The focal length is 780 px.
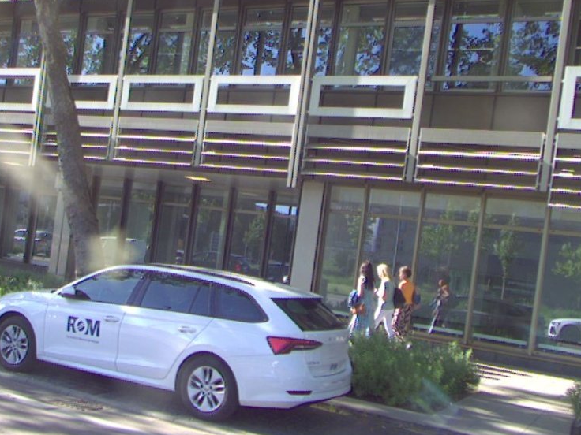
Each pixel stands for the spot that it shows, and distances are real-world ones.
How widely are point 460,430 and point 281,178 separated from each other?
10.3 meters

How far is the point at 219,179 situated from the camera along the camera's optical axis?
2015 centimetres

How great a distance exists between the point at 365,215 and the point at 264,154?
2819mm

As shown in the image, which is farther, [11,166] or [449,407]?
[11,166]

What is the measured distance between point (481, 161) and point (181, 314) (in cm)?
1003

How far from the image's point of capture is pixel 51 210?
26148mm

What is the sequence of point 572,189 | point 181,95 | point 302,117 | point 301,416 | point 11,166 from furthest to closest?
point 11,166, point 181,95, point 302,117, point 572,189, point 301,416

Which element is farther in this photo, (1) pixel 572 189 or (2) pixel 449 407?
(1) pixel 572 189

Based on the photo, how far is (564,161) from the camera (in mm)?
14830

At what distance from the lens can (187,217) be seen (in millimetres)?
27089

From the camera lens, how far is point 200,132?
18.1m

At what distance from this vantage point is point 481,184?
607 inches

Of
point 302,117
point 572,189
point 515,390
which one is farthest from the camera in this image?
point 302,117

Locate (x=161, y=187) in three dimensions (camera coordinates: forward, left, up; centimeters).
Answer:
(2334, 392, 87)

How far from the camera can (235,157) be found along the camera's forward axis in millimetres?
17556

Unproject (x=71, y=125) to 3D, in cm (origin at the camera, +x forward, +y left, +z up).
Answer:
(1357, 390, 158)

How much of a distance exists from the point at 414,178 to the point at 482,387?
4.91 metres

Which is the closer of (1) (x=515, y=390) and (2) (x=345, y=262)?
(1) (x=515, y=390)

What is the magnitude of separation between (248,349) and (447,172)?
10.1 m

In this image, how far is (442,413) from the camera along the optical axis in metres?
9.66

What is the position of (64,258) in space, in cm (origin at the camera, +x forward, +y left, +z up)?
(2117, 633, -110)

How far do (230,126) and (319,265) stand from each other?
366 centimetres

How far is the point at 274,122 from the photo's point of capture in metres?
18.4
